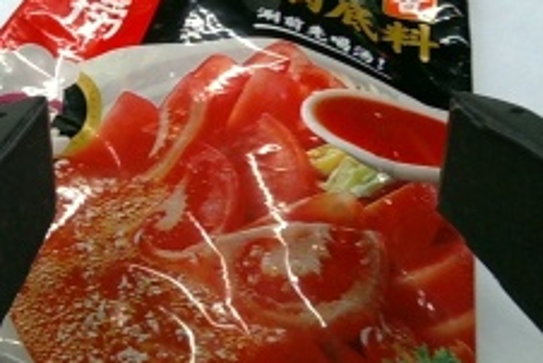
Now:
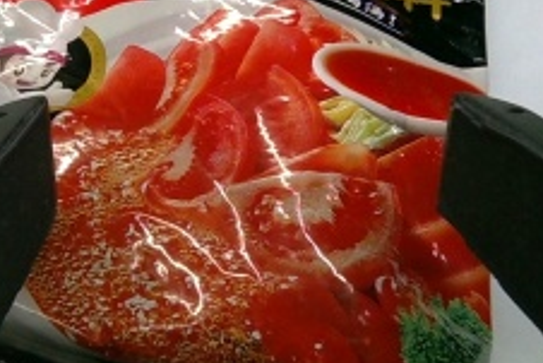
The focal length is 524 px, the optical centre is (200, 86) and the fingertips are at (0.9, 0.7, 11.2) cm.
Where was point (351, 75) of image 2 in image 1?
[340, 123]
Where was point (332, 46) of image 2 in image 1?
[321, 94]
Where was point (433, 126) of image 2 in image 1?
[420, 171]
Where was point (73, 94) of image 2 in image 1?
[69, 142]
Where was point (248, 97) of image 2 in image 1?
[239, 145]
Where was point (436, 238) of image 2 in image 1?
[422, 285]
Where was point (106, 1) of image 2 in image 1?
[102, 47]
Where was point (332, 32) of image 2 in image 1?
[321, 79]
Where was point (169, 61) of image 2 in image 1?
[162, 108]
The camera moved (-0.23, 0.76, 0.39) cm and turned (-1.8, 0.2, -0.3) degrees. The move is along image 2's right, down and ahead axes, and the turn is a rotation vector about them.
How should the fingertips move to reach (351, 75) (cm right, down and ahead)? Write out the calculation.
Match in image 1: (340, 123)
Lens distortion: small
With the camera's turn undone = (340, 123) rotated by (1.8, -0.2, 0.3) degrees = (338, 107)
Disparity in y = 107 - 75 = 32 px
Pixels from centre = 107 - 86 = 21 px
Depth = (focal length * move down - pixels from centre * move ahead) / disparity = (524 * 0.76 - 21 * 0.39) / 32 = (398.24 - 8.19) / 32 = 390.05 / 32 = 12.2 cm
Right of the camera = (x - centre x) * depth / focal length = (351 - 200) * 12.2 / 524 = 3.5 cm
Down from the camera = (y - centre y) * depth / focal length = (75 - 86) * 12.2 / 524 = -0.3 cm
From the fingertips = (right, down, depth) - fingertips = (3.5, -0.3, 12.2) - (0.9, 0.7, 11.2) = (2.6, -1.0, 1.0) cm
Between the fingers? maybe
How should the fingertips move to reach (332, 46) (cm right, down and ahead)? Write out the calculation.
Match in image 1: (321, 94)
Lens distortion: small
With the camera's turn undone = (321, 94) rotated by (1.8, -0.2, 0.3) degrees = (319, 78)
Disparity in y = 78 - 46 = 32 px
Pixels from centre = 78 - 86 = -8 px
Depth = (focal length * move down - pixels from centre * move ahead) / disparity = (524 * 0.76 - (-8) * 0.39) / 32 = (398.24 - (-3.12)) / 32 = 401.36 / 32 = 12.5 cm
Right of the camera = (x - centre x) * depth / focal length = (332 - 200) * 12.5 / 524 = 3.1 cm
Down from the camera = (y - centre y) * depth / focal length = (46 - 86) * 12.5 / 524 = -1.0 cm
From the fingertips = (right, down, depth) - fingertips = (3.1, -1.0, 12.5) - (0.9, 0.7, 11.2) = (2.2, -1.7, 1.3) cm
Between the fingers? no
